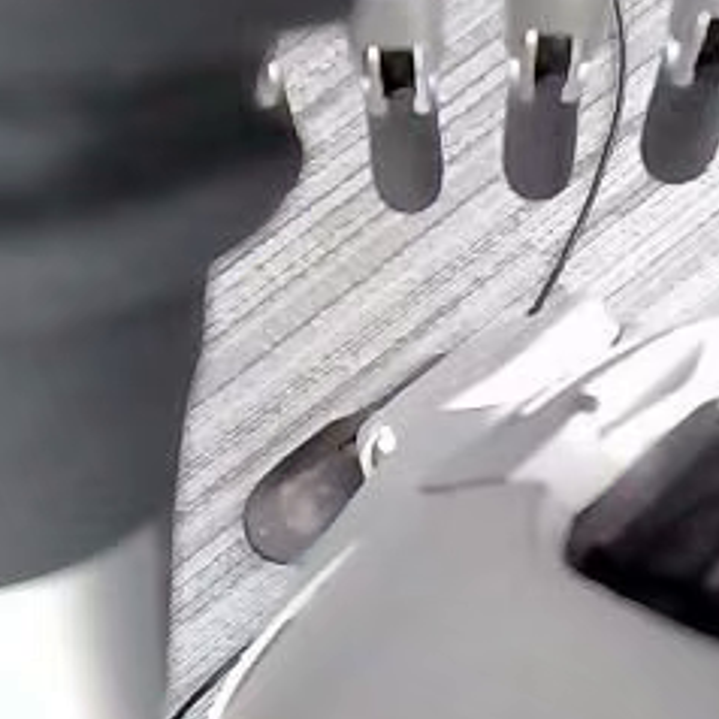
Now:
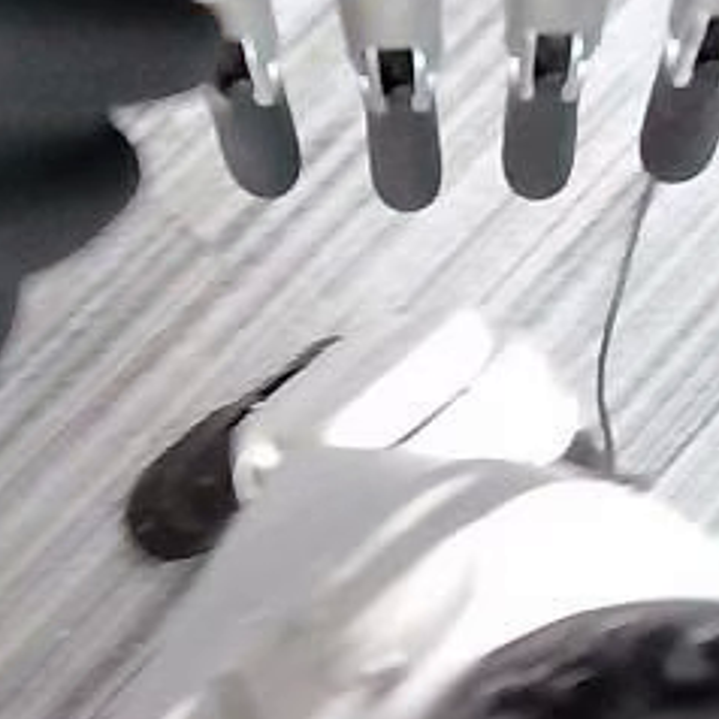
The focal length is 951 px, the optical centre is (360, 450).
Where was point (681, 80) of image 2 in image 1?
on the gripper
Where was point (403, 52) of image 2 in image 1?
on the gripper
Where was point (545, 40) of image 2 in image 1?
on the gripper
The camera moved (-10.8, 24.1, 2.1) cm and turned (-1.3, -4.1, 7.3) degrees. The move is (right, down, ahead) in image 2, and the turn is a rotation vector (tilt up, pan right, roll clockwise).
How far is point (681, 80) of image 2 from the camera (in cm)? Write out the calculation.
Same point in image 1: it moves with the camera, so can't triangulate
Depth: about 15.3 cm
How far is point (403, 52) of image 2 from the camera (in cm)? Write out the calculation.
Same point in image 1: it moves with the camera, so can't triangulate
Depth: about 15.2 cm
